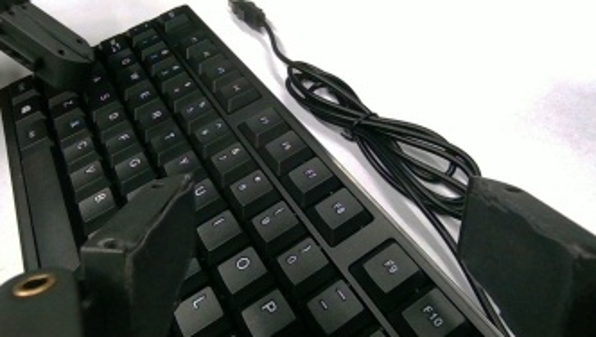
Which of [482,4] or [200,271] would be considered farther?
[482,4]

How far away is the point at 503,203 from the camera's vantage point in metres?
0.08

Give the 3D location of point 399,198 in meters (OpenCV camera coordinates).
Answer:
(0.044, 0.013, 0.170)

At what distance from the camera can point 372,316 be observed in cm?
12.1

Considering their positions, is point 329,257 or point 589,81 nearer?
point 329,257

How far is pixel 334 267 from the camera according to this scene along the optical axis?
13.3cm

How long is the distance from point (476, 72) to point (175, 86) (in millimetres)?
162

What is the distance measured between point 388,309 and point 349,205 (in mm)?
38

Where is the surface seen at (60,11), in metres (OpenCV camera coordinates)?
(-0.193, -0.127, 0.310)

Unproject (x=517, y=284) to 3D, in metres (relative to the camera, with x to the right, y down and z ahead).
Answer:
(0.042, 0.022, 0.075)

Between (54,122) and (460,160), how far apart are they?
0.651ft

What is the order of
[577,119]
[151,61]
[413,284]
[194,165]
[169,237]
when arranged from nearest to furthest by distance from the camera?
[169,237], [413,284], [194,165], [577,119], [151,61]

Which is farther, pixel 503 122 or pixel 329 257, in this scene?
pixel 503 122

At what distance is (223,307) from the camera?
0.434ft

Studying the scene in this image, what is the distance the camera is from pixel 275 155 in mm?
163

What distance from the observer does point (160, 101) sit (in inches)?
7.77

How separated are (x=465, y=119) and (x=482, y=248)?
0.402 feet

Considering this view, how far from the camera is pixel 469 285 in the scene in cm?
13.9

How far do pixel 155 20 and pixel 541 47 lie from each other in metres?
0.23

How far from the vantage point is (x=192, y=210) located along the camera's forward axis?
9.3 centimetres

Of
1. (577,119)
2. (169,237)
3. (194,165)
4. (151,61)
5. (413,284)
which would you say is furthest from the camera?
(151,61)

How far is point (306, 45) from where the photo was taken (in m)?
0.25

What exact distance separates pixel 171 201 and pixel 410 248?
3.34 inches
